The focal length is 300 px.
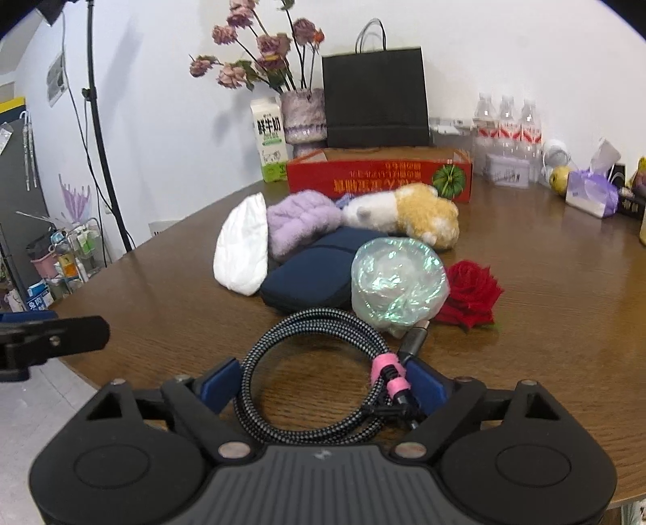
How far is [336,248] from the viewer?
0.258m

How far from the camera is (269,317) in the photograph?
9.43 inches

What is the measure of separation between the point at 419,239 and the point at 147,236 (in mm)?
1429

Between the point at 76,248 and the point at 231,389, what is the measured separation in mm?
1805

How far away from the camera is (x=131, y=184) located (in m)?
1.166

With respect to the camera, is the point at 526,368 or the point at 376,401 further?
the point at 526,368

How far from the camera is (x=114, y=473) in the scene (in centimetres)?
3.9

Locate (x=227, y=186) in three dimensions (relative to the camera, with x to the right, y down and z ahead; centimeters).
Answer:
(-34.8, -37.6, 99.7)

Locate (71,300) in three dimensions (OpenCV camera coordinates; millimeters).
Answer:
(-364, 13, 320)

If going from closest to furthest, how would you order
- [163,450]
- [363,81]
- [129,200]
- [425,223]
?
[163,450] → [425,223] → [363,81] → [129,200]

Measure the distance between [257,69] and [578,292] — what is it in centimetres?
84.9

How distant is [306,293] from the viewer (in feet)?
0.696

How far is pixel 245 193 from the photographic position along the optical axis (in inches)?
26.00

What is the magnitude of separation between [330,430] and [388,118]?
0.682 m

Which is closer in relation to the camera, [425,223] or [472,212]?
[425,223]

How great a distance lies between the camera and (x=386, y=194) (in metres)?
0.330

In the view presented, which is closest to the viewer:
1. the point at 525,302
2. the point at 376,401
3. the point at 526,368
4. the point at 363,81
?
the point at 376,401

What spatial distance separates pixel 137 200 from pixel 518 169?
4.950 feet

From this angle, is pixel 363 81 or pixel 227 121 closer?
pixel 363 81

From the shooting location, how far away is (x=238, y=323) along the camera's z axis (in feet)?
0.780

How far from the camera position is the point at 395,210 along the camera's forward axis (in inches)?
12.47

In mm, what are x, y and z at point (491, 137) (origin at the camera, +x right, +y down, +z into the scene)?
(409, -374, 580)

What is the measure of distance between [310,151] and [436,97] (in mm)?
369
